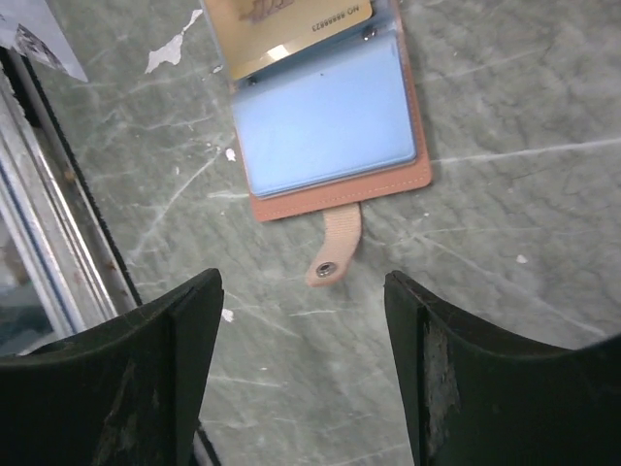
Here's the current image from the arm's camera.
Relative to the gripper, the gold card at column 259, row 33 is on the left.
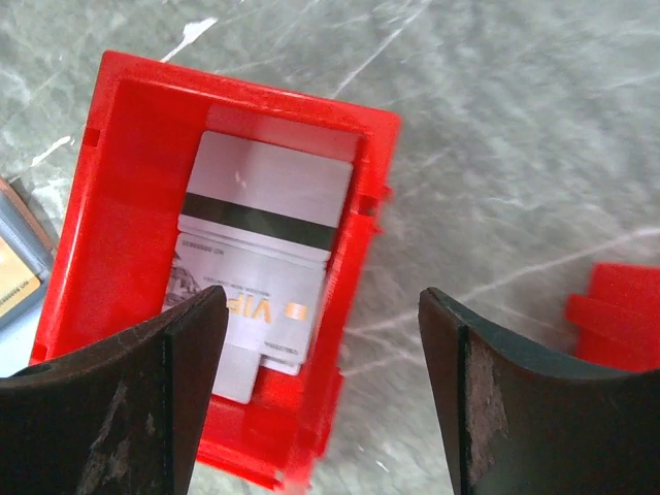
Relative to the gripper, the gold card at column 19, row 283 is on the left.
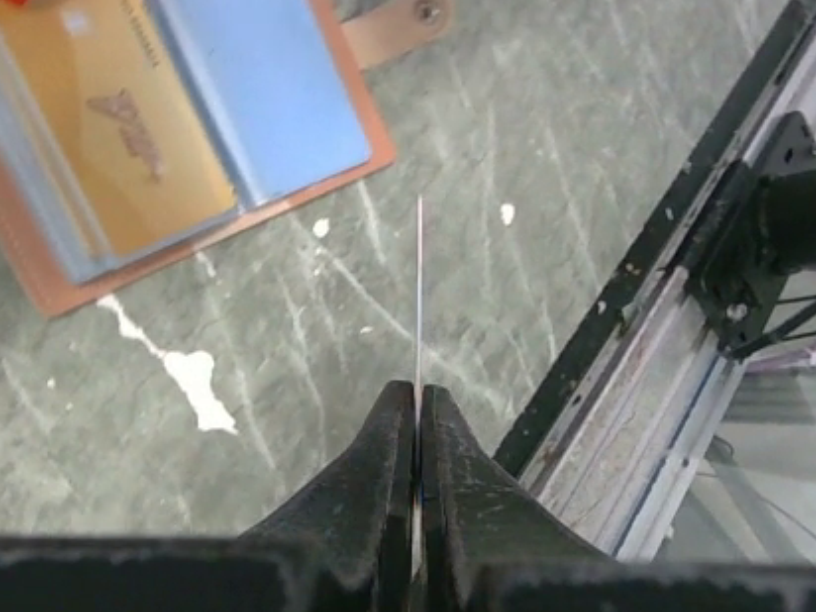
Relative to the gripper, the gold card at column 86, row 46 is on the left.
